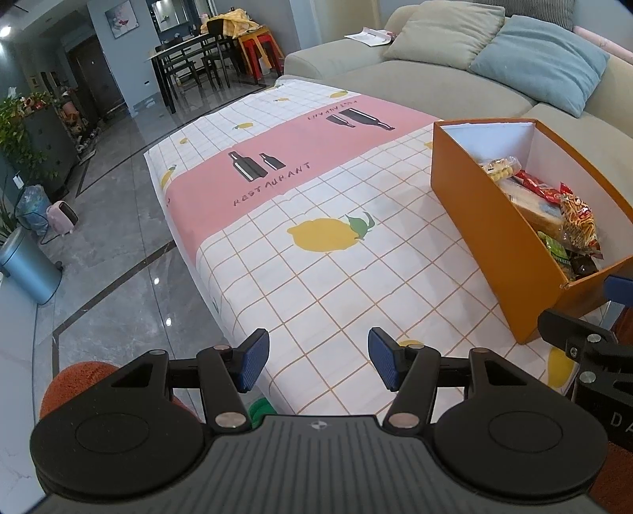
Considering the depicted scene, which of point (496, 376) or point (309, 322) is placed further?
point (309, 322)

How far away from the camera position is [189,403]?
68.9cm

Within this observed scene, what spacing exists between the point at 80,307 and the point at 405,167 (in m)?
1.38

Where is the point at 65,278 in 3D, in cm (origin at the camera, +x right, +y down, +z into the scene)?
(-137.1, 7.9, 116.0)

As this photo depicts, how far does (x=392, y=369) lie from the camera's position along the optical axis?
0.10m

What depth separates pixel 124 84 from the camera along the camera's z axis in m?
3.21

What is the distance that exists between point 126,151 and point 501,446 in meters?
3.05

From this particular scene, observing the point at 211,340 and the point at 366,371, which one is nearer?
the point at 366,371

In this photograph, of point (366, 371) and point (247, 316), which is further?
point (247, 316)

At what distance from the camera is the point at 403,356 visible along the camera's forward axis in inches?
3.98

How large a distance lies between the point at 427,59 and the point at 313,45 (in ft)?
5.99

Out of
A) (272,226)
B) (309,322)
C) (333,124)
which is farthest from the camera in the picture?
(333,124)

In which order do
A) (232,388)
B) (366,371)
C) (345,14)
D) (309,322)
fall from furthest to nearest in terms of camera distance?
(345,14), (309,322), (366,371), (232,388)

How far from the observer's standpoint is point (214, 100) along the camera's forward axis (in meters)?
2.61

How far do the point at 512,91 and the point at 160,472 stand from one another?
1068mm

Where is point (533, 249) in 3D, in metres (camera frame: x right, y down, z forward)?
(0.190, -0.013, 0.210)

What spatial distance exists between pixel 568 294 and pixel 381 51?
1.33 m

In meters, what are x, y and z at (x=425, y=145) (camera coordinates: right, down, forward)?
(0.214, -0.236, 0.526)

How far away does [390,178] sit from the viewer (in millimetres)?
470

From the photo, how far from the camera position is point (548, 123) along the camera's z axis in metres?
0.53

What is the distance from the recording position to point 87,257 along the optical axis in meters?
1.23

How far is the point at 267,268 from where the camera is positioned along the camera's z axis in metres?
0.39

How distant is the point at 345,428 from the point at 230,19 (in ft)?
10.70
